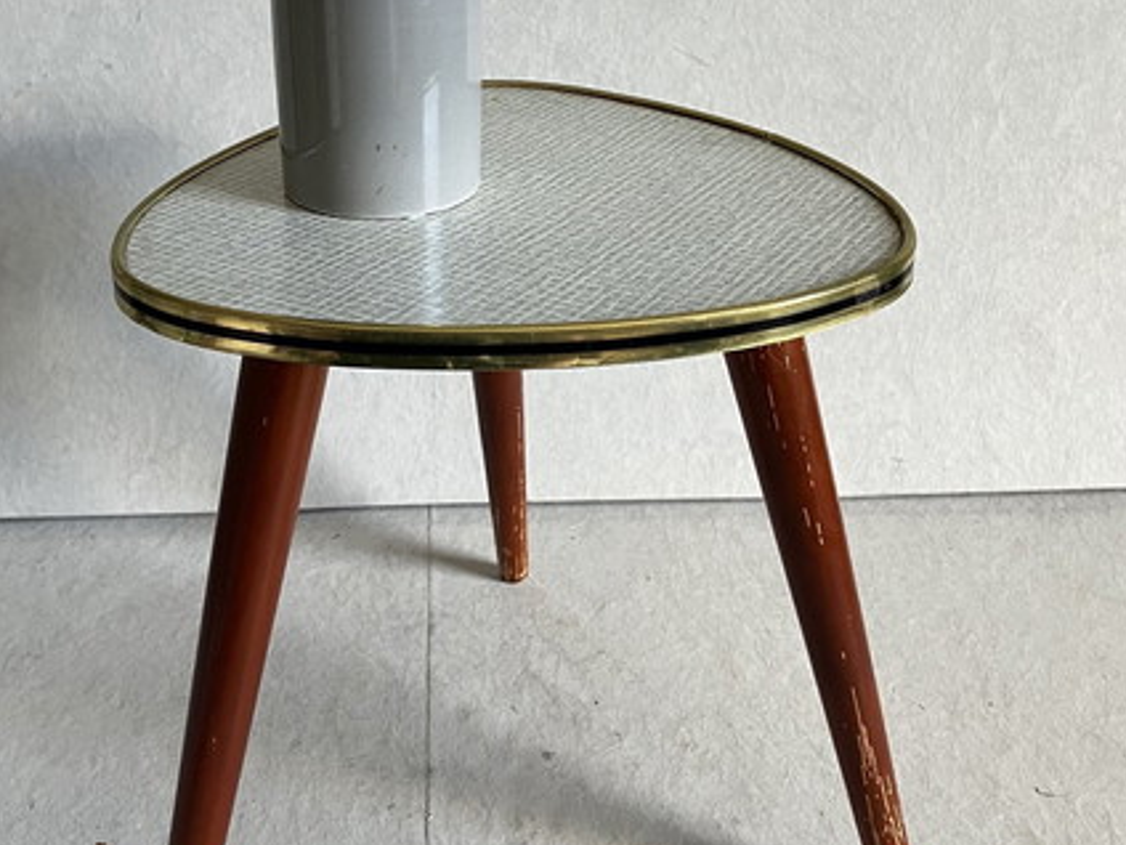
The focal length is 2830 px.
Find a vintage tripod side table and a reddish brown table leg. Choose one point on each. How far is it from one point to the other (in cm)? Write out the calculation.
Vintage tripod side table: at (511, 306), depth ~ 122.9 cm
Reddish brown table leg: at (229, 655), depth ~ 128.1 cm
Offset across the image ~ 20.3 cm
Depth offset = 128.1 - 122.9 = 5.2 cm
Straight-line distance = sqrt(offset across the image**2 + depth offset**2) = sqrt(20.3**2 + 5.2**2) = 21.0 cm
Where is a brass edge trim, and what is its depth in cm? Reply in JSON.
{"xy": [519, 336], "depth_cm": 120.4}
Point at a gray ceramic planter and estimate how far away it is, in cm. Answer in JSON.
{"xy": [378, 83], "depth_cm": 130.6}
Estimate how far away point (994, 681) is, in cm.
155.8
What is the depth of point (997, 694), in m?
1.545
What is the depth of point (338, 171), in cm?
132.7
